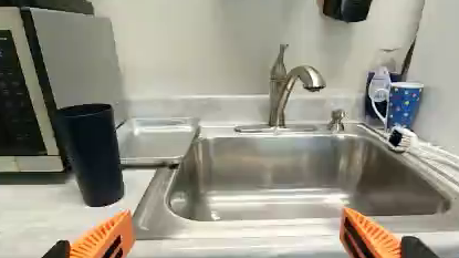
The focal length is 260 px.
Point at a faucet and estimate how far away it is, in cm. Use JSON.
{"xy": [311, 79], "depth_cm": 59.6}
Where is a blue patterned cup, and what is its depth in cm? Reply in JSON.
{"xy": [403, 96], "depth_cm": 74.6}
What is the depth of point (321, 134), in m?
0.812
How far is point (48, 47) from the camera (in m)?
0.467
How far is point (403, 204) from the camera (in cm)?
60.8
